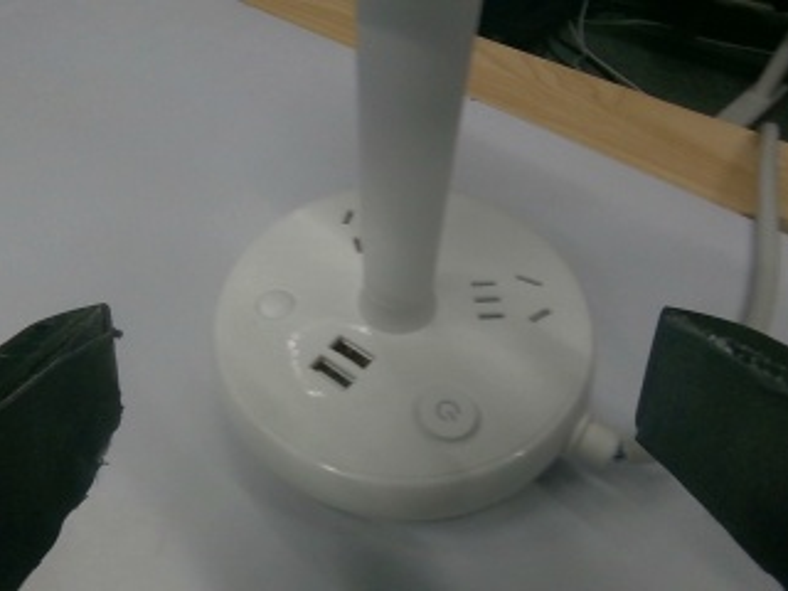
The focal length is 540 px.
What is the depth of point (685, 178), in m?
0.272
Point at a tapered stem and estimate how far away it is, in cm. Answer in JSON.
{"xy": [414, 30], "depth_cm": 9.6}
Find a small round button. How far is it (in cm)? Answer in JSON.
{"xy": [446, 410], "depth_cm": 14.3}
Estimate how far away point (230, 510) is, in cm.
16.0
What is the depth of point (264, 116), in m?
0.293
